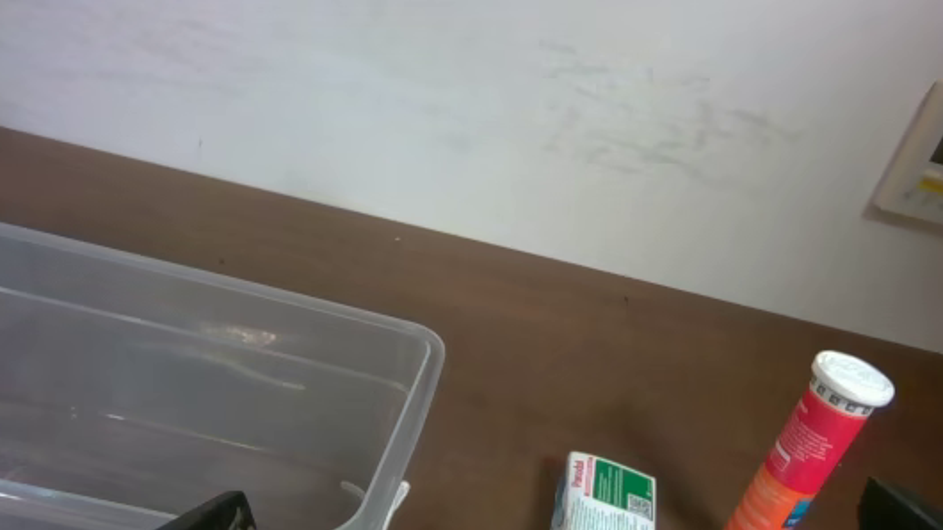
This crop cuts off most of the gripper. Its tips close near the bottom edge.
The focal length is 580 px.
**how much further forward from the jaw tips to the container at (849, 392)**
Roughly 13.5 cm ahead of the tips.

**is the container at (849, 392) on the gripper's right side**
Yes

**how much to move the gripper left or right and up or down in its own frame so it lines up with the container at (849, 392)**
Move the gripper 13.2 cm to the right and 6.0 cm down.

